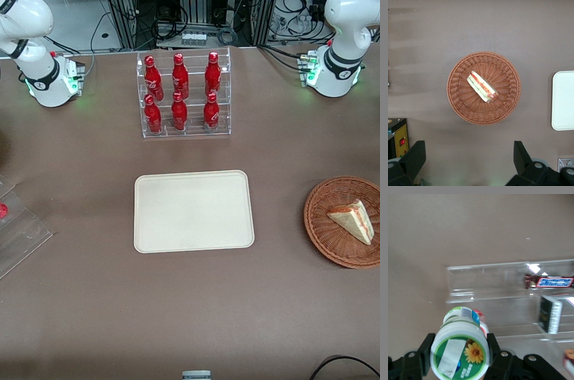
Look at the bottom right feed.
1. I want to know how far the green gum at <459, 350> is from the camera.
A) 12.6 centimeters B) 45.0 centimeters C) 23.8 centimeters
A
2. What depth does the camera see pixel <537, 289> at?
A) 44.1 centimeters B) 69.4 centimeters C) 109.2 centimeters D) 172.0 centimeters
A
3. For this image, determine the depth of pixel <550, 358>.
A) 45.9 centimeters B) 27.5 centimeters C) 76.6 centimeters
A
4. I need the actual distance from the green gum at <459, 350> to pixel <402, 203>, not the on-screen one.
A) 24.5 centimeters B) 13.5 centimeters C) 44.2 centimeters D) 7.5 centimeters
C
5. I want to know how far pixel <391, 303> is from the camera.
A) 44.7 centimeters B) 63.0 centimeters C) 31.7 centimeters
A
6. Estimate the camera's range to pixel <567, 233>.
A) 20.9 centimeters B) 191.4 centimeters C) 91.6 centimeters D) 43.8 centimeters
D
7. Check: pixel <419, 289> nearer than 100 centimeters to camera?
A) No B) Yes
B
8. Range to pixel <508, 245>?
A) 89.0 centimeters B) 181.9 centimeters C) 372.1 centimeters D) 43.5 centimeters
D
